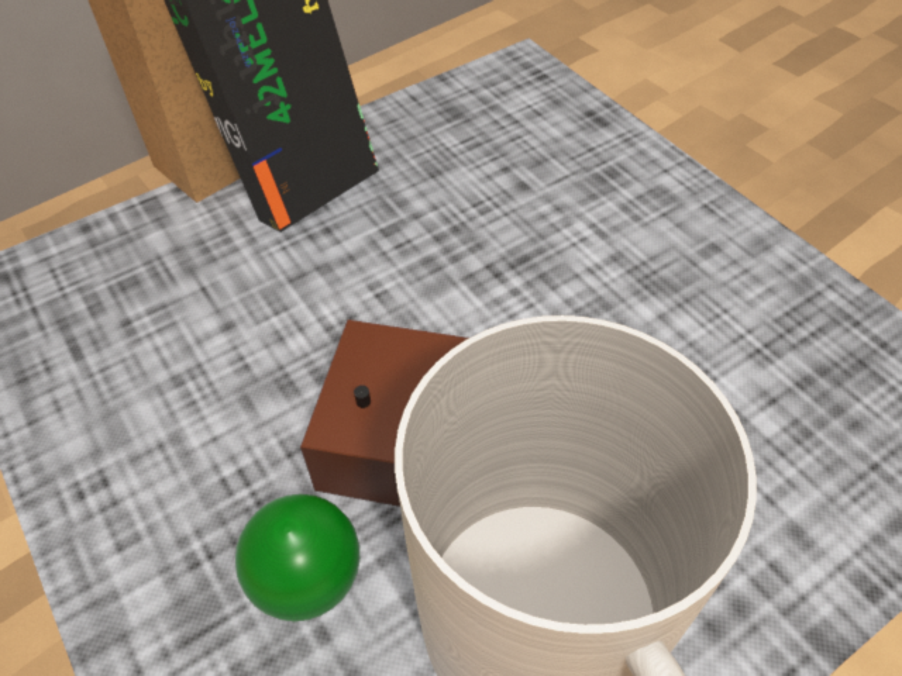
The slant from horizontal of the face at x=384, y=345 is 0°.
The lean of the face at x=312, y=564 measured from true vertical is 53°.
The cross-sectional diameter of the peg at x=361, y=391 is 6 millimetres.
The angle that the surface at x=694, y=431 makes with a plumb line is 0°.
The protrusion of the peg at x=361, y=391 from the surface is 7 millimetres.
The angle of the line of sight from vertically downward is 38°.
